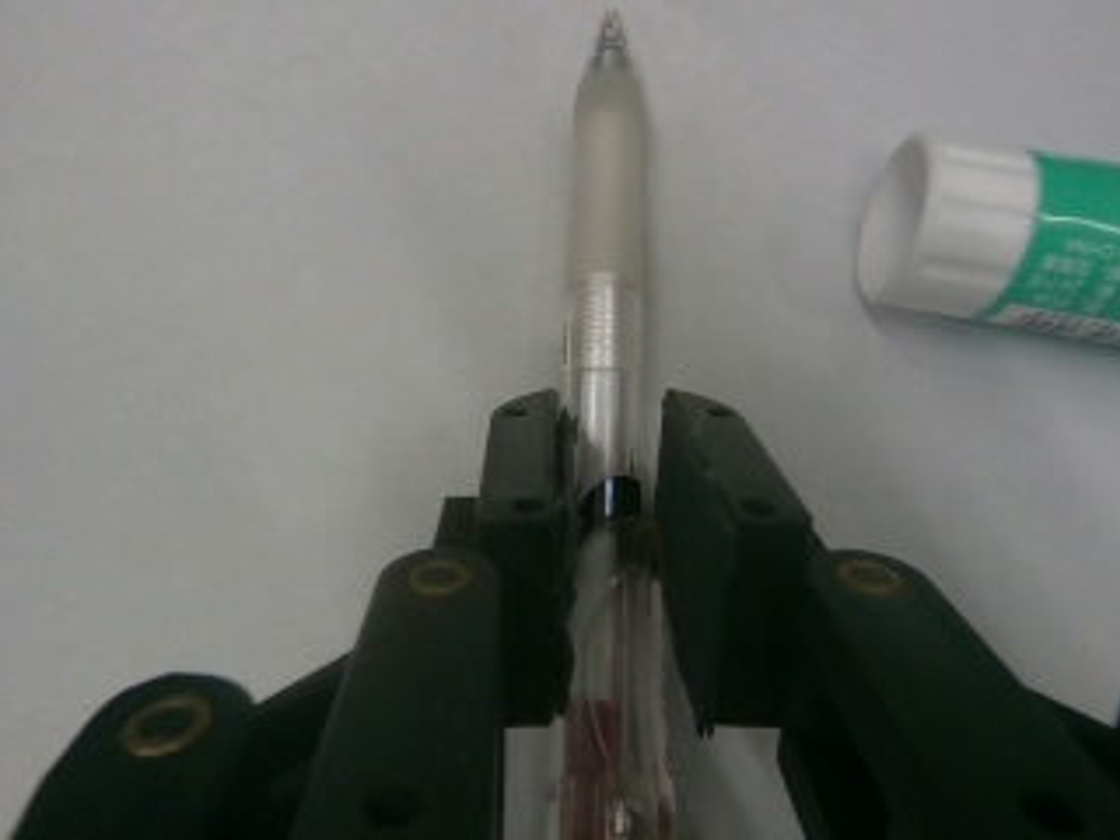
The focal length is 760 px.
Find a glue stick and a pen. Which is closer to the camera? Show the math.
Glue stick: at (1114, 253), depth ≈ 10.1 cm
Pen: at (614, 736), depth ≈ 7.9 cm
Depths: 7.9 < 10.1
Closer to the camera: pen
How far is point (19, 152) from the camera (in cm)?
12.8
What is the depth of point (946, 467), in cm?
11.4
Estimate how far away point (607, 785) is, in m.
0.077
